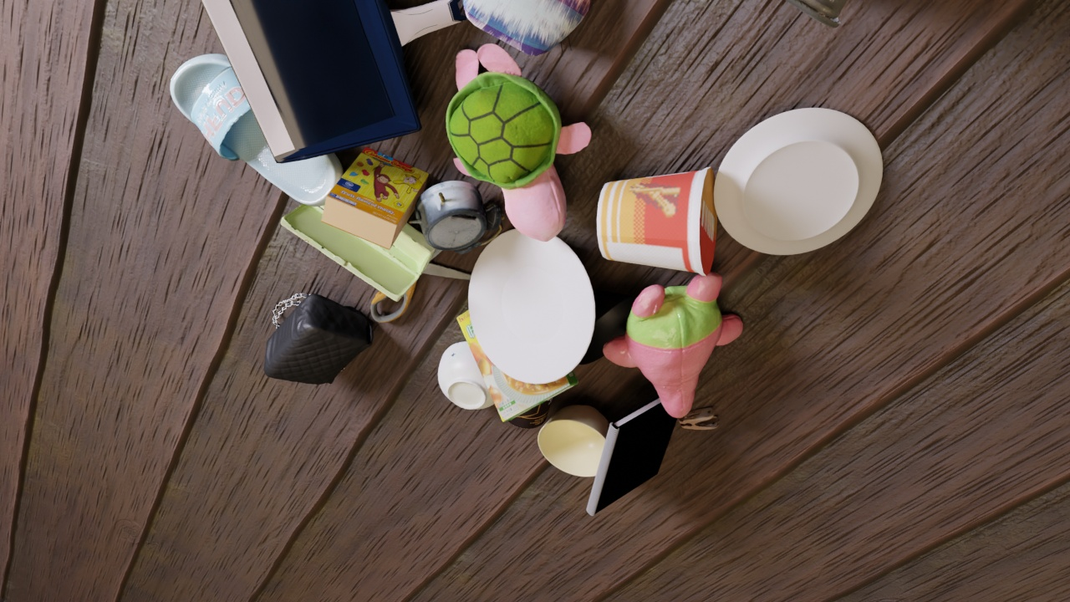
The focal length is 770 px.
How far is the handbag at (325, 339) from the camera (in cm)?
118.1
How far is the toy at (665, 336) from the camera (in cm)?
102.7
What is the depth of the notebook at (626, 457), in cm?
115.2
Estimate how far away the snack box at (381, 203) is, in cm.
95.9
